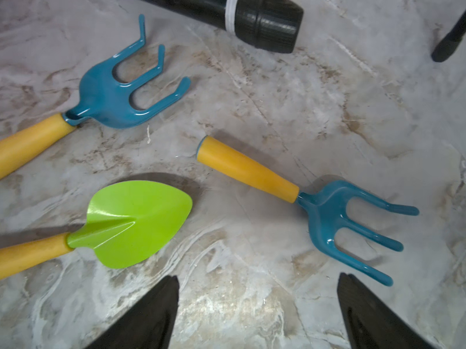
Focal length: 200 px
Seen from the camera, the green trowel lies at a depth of 19 cm.
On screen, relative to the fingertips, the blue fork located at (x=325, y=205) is higher.
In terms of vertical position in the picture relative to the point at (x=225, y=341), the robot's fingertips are further up.
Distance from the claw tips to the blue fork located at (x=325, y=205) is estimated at 12 cm.
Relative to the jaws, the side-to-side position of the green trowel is 12 cm left.
